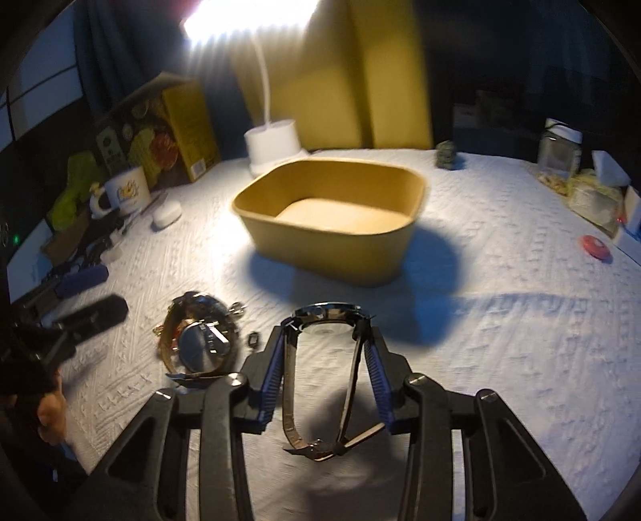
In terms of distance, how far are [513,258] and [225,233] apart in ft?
1.024

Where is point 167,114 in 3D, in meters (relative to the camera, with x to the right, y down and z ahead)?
(-0.292, -0.288, 0.322)

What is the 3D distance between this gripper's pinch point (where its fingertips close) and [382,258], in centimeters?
6.5

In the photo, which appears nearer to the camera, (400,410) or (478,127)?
(400,410)

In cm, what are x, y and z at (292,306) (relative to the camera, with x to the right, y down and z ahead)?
(-2.4, 3.0, 18.6)

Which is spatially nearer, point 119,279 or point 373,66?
point 119,279

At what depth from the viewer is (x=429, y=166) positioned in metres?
0.329

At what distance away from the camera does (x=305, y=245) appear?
168 mm

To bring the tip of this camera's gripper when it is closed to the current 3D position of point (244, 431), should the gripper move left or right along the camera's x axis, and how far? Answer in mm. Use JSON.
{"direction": "left", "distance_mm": 26}

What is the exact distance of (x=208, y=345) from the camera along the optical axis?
5.74 inches

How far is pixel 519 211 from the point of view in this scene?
0.733 ft

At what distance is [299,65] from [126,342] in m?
0.474

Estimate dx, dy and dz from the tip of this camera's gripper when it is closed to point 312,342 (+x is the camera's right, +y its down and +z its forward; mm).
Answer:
(-9, 14, 33)

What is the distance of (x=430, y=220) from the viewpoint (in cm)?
23.5

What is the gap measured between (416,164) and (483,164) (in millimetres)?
126

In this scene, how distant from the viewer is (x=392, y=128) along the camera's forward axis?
1.231 ft

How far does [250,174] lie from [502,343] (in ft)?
1.425

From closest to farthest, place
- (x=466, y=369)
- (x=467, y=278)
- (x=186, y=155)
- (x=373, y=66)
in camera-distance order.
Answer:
(x=466, y=369) → (x=467, y=278) → (x=373, y=66) → (x=186, y=155)

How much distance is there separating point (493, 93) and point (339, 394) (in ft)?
2.525

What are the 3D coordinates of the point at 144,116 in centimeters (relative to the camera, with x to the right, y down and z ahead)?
(-35.7, -30.3, 32.0)

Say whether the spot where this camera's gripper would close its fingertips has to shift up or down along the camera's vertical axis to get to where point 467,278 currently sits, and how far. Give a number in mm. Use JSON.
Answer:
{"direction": "up", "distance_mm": 28}

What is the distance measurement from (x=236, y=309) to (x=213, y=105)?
49.1 centimetres

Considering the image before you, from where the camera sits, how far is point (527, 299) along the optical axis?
0.146m

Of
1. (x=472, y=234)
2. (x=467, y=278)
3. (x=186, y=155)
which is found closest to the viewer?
(x=467, y=278)

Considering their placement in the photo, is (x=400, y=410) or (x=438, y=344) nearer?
(x=400, y=410)

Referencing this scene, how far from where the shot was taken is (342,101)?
36.8cm

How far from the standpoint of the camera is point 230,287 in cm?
21.1
